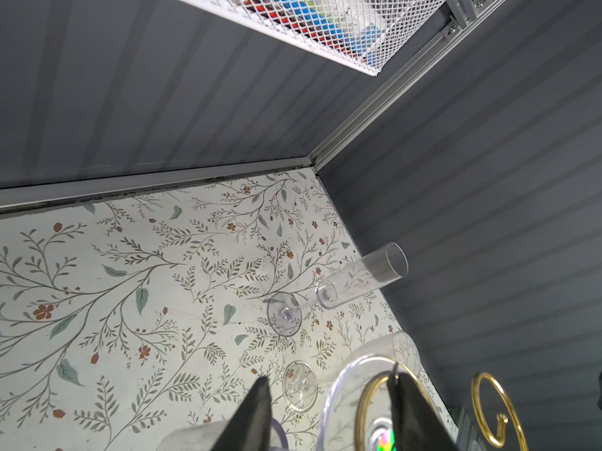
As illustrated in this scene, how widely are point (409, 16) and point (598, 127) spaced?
47.6 centimetres

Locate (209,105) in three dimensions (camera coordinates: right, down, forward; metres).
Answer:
(-0.127, -0.159, 0.438)

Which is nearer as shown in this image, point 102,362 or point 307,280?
point 102,362

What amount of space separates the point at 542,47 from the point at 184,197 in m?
0.68

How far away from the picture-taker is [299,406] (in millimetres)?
475

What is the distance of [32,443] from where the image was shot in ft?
0.99

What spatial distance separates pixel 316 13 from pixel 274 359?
43.8cm

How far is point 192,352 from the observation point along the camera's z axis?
41.8cm

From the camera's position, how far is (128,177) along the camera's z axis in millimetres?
482

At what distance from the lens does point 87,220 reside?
410 millimetres

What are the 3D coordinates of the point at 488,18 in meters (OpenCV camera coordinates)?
(0.367, -0.378, 0.543)

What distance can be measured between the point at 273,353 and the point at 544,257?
0.56 meters

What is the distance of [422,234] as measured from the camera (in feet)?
2.35

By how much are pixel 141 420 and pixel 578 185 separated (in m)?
0.76

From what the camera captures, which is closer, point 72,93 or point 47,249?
point 72,93

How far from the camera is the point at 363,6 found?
0.25 meters

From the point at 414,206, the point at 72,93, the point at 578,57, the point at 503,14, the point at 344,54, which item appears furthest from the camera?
the point at 414,206

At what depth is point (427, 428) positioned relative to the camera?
66 millimetres

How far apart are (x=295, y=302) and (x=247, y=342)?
116 mm

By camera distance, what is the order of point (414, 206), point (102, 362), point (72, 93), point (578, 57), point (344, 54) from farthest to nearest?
point (414, 206) > point (578, 57) > point (102, 362) > point (72, 93) > point (344, 54)

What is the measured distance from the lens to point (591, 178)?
49.6cm

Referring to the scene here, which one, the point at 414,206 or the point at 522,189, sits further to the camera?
the point at 414,206

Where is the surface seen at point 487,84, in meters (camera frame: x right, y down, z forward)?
(0.379, -0.268, 0.568)
